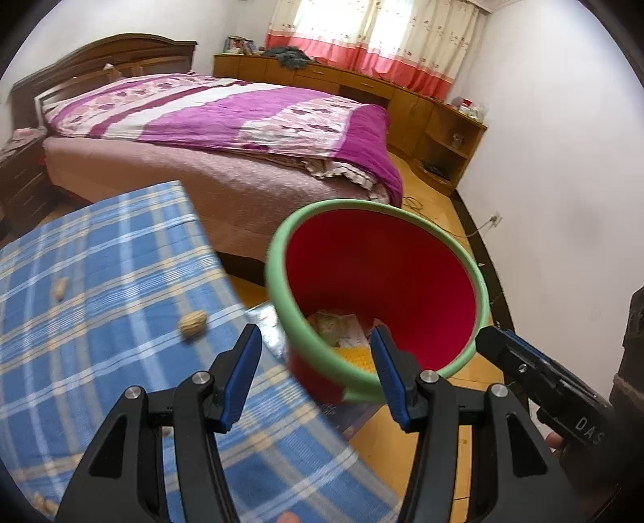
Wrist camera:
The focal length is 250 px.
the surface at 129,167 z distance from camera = 603 mm
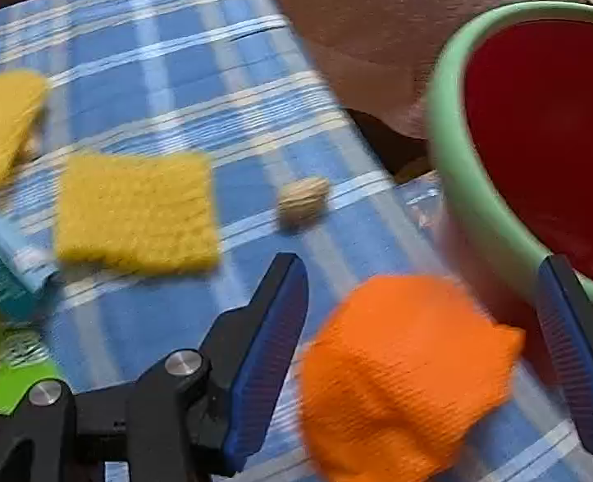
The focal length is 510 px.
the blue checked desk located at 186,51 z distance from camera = 306 mm
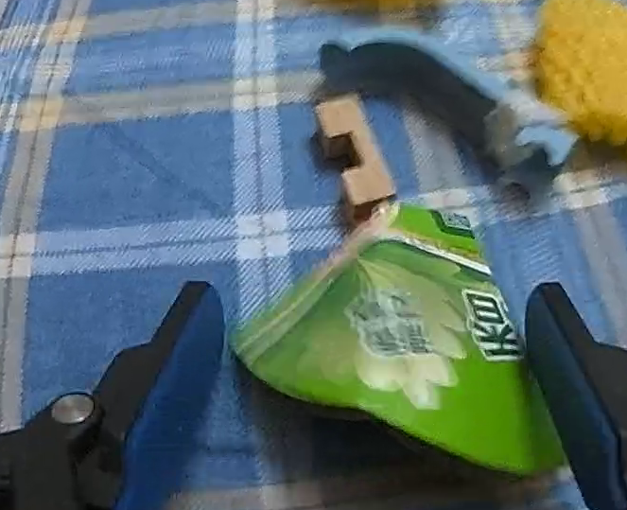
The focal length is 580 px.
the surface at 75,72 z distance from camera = 169 mm
